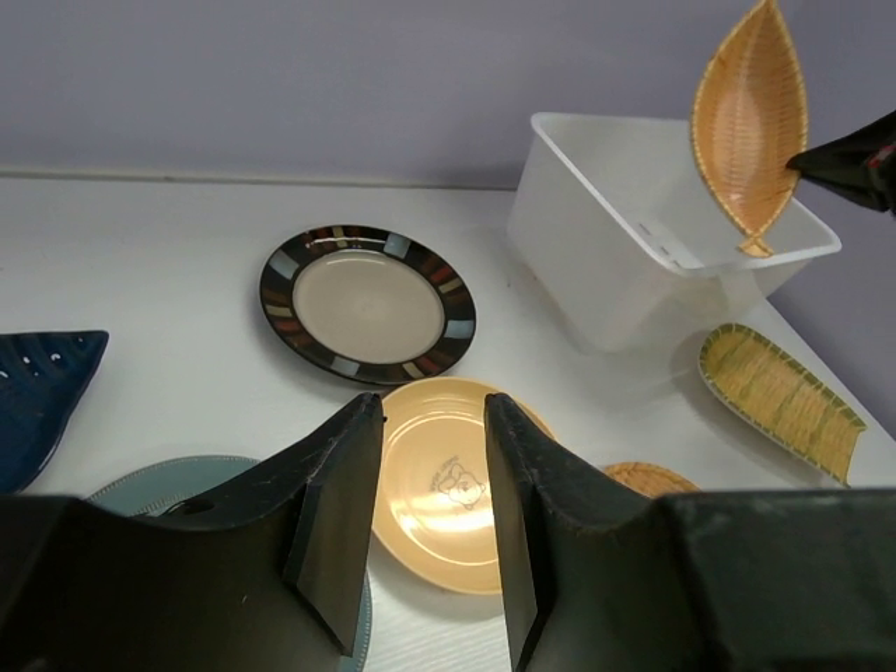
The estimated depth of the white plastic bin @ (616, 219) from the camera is 0.53 m.
